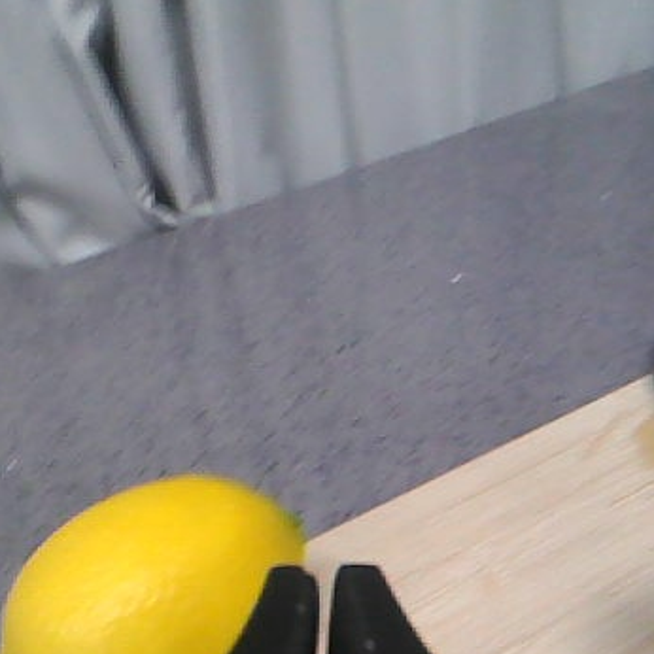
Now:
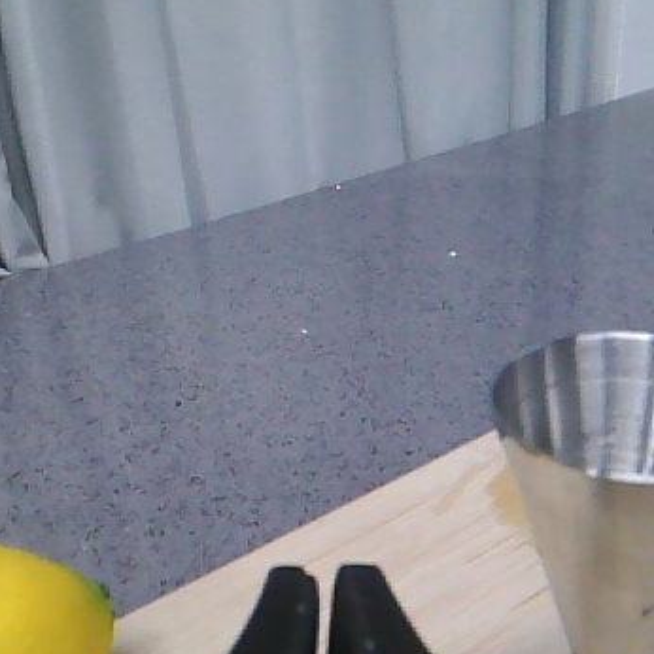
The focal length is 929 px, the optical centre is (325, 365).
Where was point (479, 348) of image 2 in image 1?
[628, 295]
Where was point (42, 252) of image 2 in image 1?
[212, 200]
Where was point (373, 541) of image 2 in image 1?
[522, 483]
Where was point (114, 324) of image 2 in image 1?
[279, 271]
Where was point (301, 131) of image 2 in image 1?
[453, 72]
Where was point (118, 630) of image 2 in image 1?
[301, 551]
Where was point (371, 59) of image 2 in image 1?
out of view
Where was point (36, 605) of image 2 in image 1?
[245, 532]
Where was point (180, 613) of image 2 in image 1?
[353, 539]
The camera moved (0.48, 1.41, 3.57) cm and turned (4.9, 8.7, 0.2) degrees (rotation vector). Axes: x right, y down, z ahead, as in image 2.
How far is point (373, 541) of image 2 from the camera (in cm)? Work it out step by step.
Same point in image 1: (522, 483)
Lens distortion: small
Corrected for the turn = (522, 483) rotated by (-4.9, -8.7, -0.2) degrees = (380, 561)
Shift in y = 561 − 541 = 20 px
Pixels from centre = 561 − 365 = 196 px
Depth = (focal length × move down − pixels from centre × move ahead) ÷ shift = (929 × 1.41 − 196 × 3.57) ÷ 20 = (1309.89 − 699.72) ÷ 20 = 610.17 ÷ 20 = 30.5 cm
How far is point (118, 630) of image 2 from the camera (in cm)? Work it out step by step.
Same point in image 1: (301, 551)
Lens distortion: small
Corrected for the turn = (301, 551) rotated by (-4.9, -8.7, -0.2) degrees = (157, 639)
Shift in x = 157 − 118 = 39 px
Pixels from centre = 157 − 325 = -168 px
Depth = (focal length × move right − pixels from centre × move ahead) ÷ shift = (929 × 0.48 − (-168) × 3.57) ÷ 39 = (445.92 − (-599.76)) ÷ 39 = 1045.68 ÷ 39 = 26.8 cm
